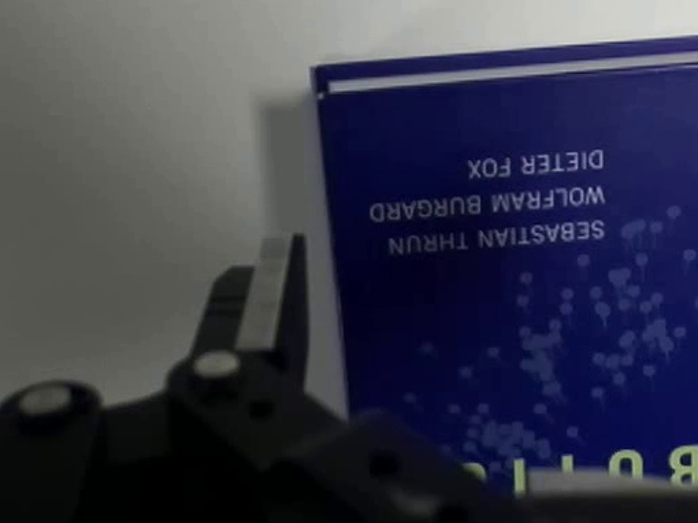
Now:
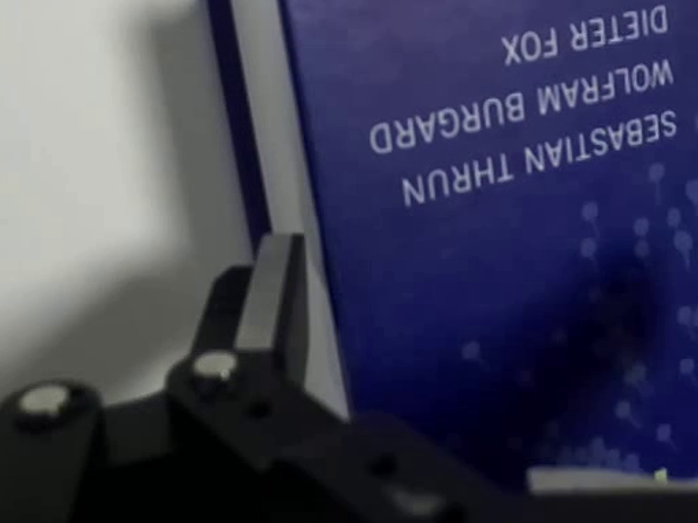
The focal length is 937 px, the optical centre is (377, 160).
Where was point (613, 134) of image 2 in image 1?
[550, 231]
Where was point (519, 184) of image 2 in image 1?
[472, 253]
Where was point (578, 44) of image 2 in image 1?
[527, 170]
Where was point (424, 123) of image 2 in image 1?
[407, 207]
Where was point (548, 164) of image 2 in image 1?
[495, 243]
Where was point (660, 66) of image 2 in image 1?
[594, 190]
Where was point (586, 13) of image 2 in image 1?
[537, 149]
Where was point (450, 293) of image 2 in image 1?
[416, 311]
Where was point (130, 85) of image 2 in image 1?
[263, 141]
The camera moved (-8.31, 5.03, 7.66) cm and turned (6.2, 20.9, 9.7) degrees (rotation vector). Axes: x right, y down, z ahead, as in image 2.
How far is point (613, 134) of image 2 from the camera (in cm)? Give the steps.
Same point in image 1: (550, 231)
Lens distortion: small
Without the rotation = (550, 231) rotated by (-6.2, -20.9, -9.7) degrees = (224, 333)
Parallax in x = 224 - 613 = -389 px
Pixels from centre = 224 - 377 = -153 px
Depth = (focal length * move right - pixels from centre * move ahead) / parallax = (937 * (-8.31) - (-153) * 7.66) / (-389) = (-7786.47 - (-1171.98)) / (-389) = -6614.49 / (-389) = 17.0 cm
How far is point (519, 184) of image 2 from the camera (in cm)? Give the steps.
Same point in image 1: (472, 253)
Lens distortion: small
Without the rotation = (472, 253) rotated by (-6.2, -20.9, -9.7) degrees = (148, 373)
Parallax in x = 148 - 519 = -371 px
Pixels from centre = 148 - 377 = -229 px
Depth = (focal length * move right - pixels from centre * move ahead) / parallax = (937 * (-8.31) - (-229) * 7.66) / (-371) = (-7786.47 - (-1754.14)) / (-371) = -6032.33 / (-371) = 16.3 cm
